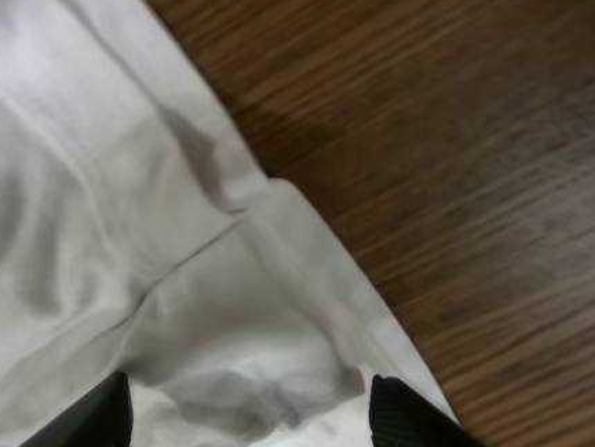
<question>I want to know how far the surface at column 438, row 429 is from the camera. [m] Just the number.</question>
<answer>0.070</answer>
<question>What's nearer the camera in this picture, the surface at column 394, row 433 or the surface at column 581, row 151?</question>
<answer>surface at column 394, row 433</answer>
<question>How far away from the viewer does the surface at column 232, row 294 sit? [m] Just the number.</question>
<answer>0.110</answer>
